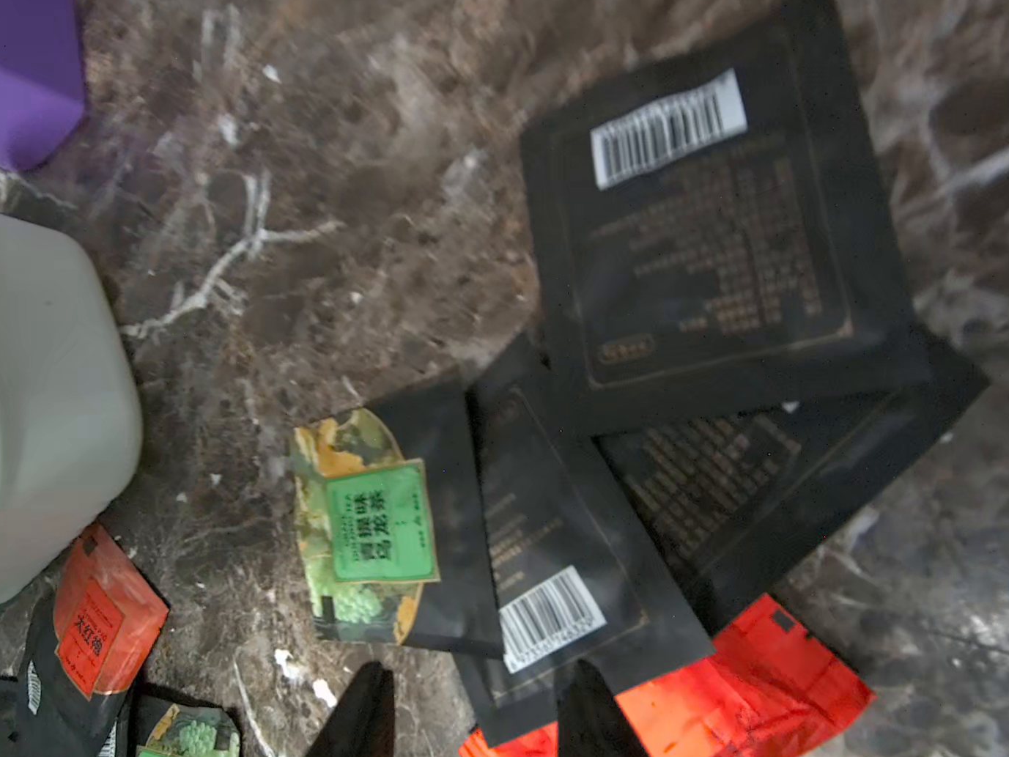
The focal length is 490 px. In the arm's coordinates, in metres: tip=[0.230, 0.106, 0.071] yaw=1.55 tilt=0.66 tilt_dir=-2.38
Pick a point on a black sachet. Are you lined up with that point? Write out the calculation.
Black sachet: pixel (558, 632)
Going straight down, the gripper lands at: (560, 584)
Offset right in the picture ≈ -0.001 m
Offset up in the picture ≈ -0.012 m
Picture right, in the arm's axes = (cos(yaw), sin(yaw)) = (cos(1.55), sin(1.55)) = (0.021, 1.000)
Picture up, in the arm's axes = (-sin(yaw), cos(yaw)) = (-1.000, 0.021)
Move = offset right · picture right + offset up · picture up = -0.001 · (0.021, 1.000) + (-0.012) · (-1.000, 0.021) = (0.012, -0.001) m
New position = tip + move = (0.230, 0.106) + (0.012, -0.001) = (0.242, 0.105) m
Distance to move = √(0.012² + (-0.001)²) = 0.012 m
Lined up (within 0.02 m)? 0.012 < 0.02, so yes
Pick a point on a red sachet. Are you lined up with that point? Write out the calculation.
Red sachet: pixel (741, 713)
Going straight down, the gripper lands at: (560, 584)
Offset right in the picture ≈ 0.045 m
Offset up in the picture ≈ -0.020 m
Picture right, in the arm's axes = (cos(yaw), sin(yaw)) = (cos(1.55), sin(1.55)) = (0.021, 1.000)
Picture up, in the arm's axes = (-sin(yaw), cos(yaw)) = (-1.000, 0.021)
Move = offset right · picture right + offset up · picture up = 0.045 · (0.021, 1.000) + (-0.020) · (-1.000, 0.021) = (0.021, 0.045) m
New position = tip + move = (0.230, 0.106) + (0.021, 0.045) = (0.251, 0.151) m
Distance to move = √(0.021² + 0.045²) = 0.050 m
Lined up (within 0.02 m)? 0.050 ≥ 0.02, so no
